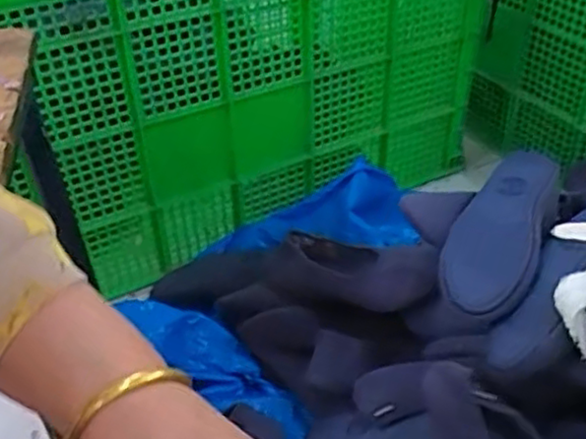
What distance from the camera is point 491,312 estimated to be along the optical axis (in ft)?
2.407

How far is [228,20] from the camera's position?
39.28 inches

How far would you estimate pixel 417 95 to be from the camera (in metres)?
1.284

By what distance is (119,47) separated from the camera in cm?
94.5

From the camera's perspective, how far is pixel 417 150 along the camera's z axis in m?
1.375

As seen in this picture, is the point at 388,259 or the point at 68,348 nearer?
the point at 68,348

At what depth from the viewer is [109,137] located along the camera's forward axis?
3.325 feet

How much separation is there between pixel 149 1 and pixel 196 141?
0.224 meters

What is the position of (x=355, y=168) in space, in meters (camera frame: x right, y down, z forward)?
(0.110, -0.090, 1.223)

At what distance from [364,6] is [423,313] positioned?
51.9cm

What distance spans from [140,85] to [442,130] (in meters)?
0.621

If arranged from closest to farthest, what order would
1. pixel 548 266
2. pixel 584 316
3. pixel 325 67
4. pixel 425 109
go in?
pixel 584 316, pixel 548 266, pixel 325 67, pixel 425 109

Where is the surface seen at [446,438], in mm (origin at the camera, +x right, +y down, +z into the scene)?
(160, 229, 719)

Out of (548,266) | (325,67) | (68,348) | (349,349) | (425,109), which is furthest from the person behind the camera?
(425,109)

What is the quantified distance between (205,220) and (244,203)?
0.078 meters

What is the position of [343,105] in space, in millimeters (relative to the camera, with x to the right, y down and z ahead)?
(87, -196, 1190)

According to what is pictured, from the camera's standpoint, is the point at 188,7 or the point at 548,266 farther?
the point at 188,7

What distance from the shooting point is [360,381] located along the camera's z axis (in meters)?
0.847

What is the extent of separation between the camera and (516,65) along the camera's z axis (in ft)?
4.375

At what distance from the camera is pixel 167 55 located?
98.6 cm

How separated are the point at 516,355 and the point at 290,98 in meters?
0.589

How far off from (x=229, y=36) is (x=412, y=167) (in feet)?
1.777

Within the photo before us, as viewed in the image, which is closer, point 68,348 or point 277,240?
point 68,348
